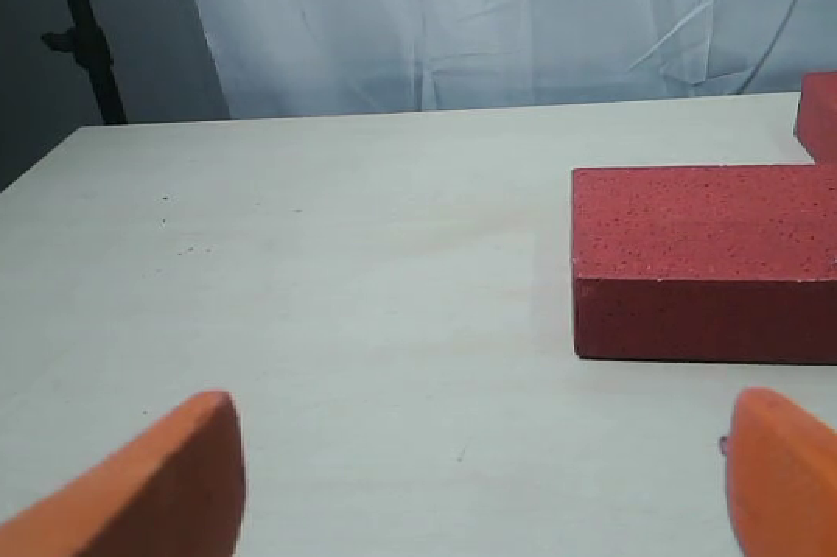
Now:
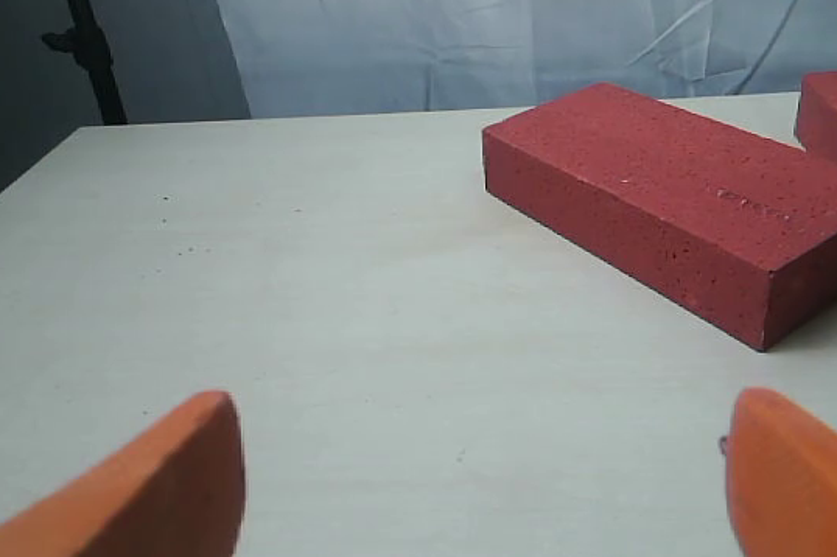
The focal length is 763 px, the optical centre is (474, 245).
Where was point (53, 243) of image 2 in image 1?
[53, 243]
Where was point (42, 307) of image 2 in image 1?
[42, 307]
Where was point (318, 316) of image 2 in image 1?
[318, 316]
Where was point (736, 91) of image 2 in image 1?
[738, 91]
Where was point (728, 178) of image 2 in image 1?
[729, 178]
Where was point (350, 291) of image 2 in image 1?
[351, 291]
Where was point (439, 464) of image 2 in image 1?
[440, 464]
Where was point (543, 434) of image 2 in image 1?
[544, 434]
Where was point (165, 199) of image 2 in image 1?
[165, 200]
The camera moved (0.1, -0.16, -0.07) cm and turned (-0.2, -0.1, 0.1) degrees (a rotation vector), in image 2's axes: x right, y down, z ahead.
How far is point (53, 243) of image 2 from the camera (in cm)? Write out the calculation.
In image 1: (53, 243)
Lens distortion: small
Without the rotation = (53, 243) rotated by (0.2, 0.1, -0.1) degrees = (55, 241)
Disparity in x = 55 - 53 = 2 px, too small to triangulate
Depth by eye ≈ 56.8 cm
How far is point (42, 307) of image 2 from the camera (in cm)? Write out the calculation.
In image 1: (42, 307)
Lens distortion: small
Without the rotation = (42, 307) rotated by (0.2, 0.1, -0.1) degrees = (44, 305)
Disparity in x = 44 - 42 = 2 px, too small to triangulate
Depth by eye ≈ 49.7 cm
